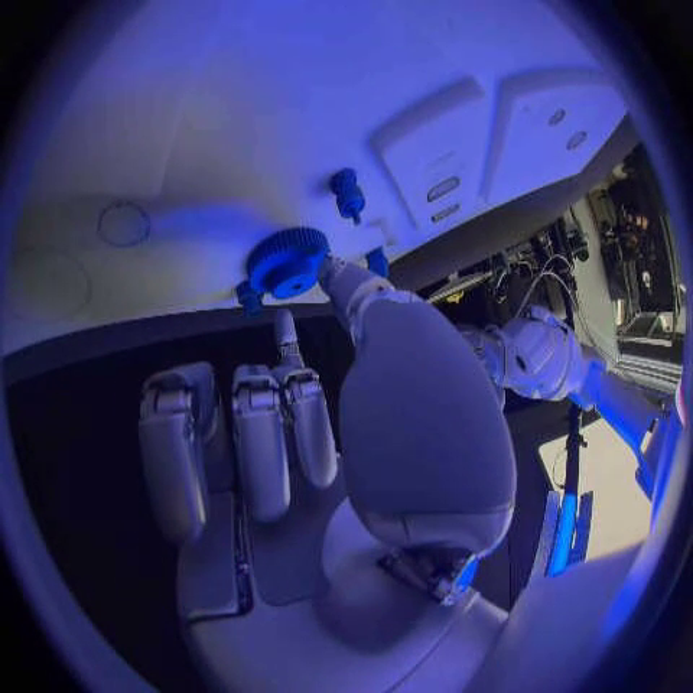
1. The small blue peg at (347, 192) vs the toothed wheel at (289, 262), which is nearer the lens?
The small blue peg
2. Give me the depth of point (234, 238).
Roughly 0.092 metres
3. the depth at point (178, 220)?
Roughly 0.060 metres
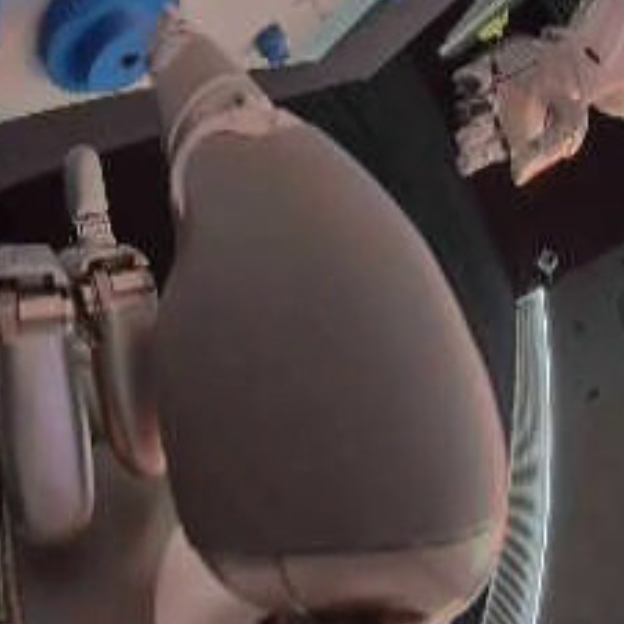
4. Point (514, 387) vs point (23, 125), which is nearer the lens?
Point (23, 125)
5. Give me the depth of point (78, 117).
Roughly 0.175 metres
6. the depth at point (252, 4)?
Roughly 0.183 metres
